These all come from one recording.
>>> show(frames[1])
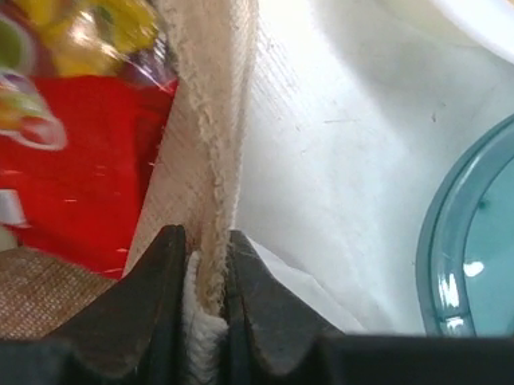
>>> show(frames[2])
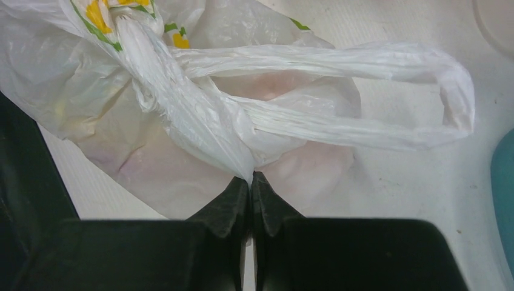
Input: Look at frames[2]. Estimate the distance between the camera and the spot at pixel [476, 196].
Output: 25.3 centimeters
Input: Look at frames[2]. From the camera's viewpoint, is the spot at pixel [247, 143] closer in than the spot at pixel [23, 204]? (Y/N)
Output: Y
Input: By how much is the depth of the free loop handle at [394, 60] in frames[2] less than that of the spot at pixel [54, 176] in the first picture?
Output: 5.5 centimeters
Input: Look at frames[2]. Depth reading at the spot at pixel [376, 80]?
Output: 25.8 centimeters
